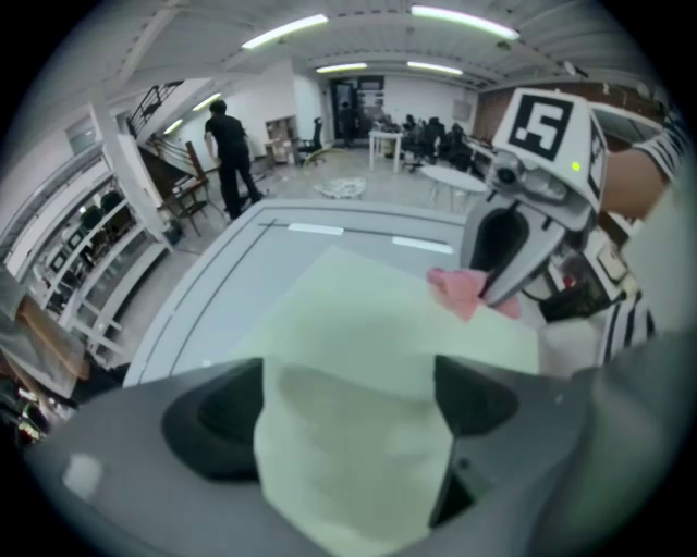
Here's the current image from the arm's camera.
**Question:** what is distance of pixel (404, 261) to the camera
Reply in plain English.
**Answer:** 0.248 meters from the camera.

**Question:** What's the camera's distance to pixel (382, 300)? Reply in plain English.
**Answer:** It's 0.115 meters away.

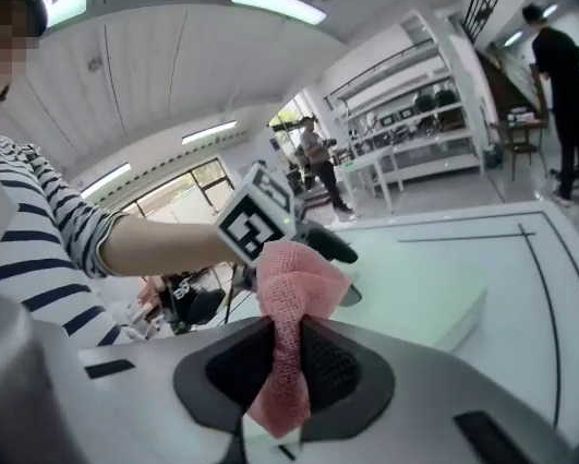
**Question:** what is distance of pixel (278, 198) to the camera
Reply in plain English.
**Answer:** 0.169 meters from the camera.

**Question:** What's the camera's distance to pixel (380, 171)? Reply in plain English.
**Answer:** It's 1.893 meters away.

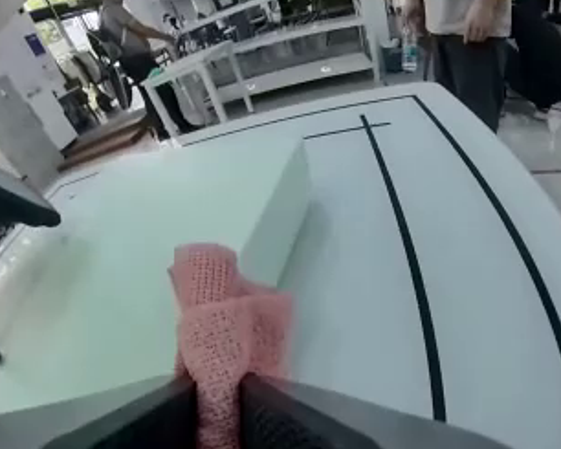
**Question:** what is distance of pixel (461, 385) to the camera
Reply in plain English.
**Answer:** 0.124 meters from the camera.

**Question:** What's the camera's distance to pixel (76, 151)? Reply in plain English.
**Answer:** It's 3.586 meters away.

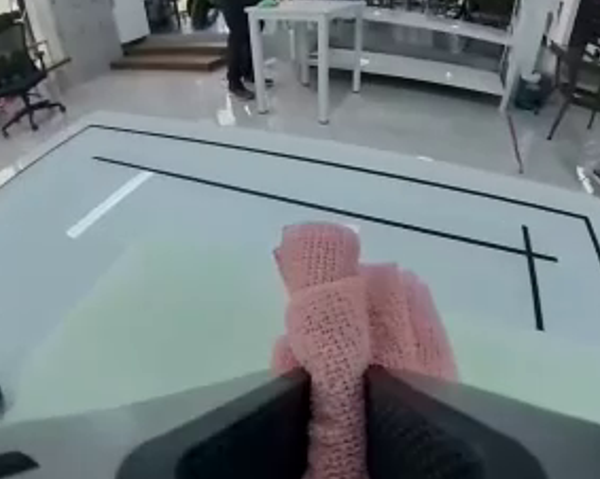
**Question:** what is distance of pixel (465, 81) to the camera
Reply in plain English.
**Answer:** 2.417 meters from the camera.

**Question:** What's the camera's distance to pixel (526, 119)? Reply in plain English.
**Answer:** It's 2.149 meters away.

